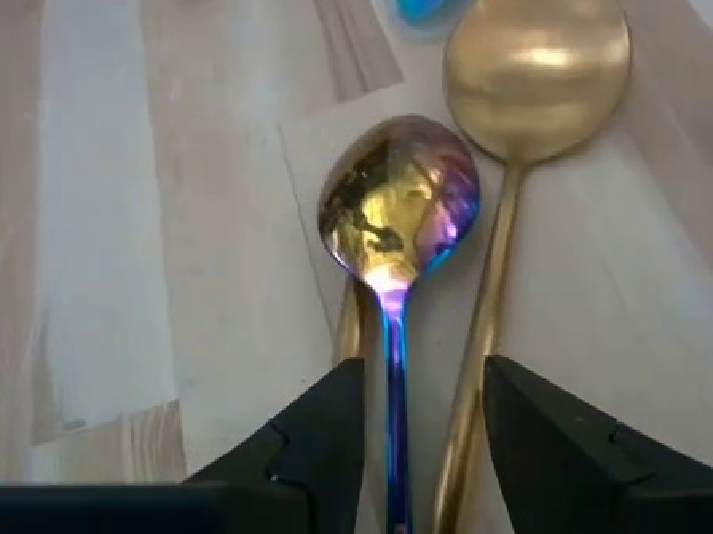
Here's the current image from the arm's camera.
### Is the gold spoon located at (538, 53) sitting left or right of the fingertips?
Right.

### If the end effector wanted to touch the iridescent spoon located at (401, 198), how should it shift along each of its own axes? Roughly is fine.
1cm left, 4cm up, 2cm forward.

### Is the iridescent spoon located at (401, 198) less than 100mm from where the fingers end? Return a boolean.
True

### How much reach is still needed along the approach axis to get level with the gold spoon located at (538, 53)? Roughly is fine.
4cm.

